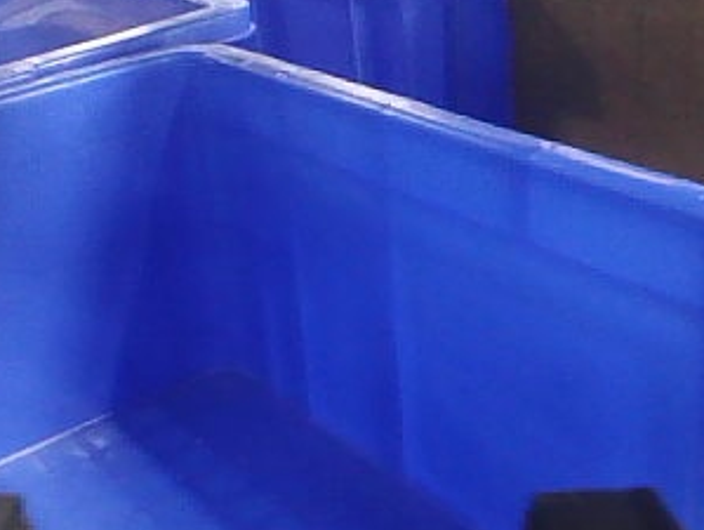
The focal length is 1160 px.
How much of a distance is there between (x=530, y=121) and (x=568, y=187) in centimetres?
31.9

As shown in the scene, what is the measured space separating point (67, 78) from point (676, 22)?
0.894 ft

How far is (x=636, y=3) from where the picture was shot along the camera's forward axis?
55.5 cm

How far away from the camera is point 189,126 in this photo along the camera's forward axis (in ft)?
1.647

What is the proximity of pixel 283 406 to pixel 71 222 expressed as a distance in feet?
0.412

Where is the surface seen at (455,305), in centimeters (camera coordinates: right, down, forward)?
(3.6, 1.4, 40.9)

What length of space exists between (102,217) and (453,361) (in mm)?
170

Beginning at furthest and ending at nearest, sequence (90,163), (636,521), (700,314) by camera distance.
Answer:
(90,163)
(700,314)
(636,521)

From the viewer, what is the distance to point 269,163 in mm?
473

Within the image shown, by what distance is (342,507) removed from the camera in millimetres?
462

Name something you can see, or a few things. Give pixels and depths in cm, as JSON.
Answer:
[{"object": "large blue plastic bin", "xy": [479, 262], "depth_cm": 39.0}]

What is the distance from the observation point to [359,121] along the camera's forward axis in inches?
16.47

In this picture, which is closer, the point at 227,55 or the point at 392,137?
the point at 392,137

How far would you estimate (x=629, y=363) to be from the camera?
35.1 cm

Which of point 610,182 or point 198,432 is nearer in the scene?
point 610,182

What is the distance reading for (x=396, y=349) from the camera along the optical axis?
0.447m

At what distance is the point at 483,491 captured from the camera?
434 mm

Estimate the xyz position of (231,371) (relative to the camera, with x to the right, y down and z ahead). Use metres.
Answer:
(-0.057, 0.050, 0.549)
